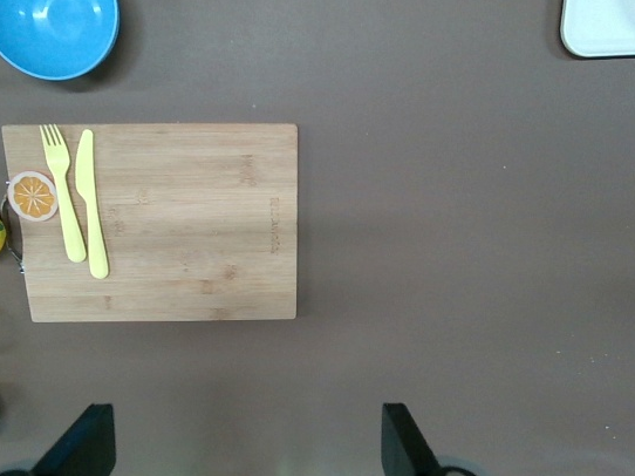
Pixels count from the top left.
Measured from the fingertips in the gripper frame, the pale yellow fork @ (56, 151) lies 24cm left, 13cm up and 35cm forward.
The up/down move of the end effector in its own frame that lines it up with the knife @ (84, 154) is 13cm up.
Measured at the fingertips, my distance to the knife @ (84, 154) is 43cm.
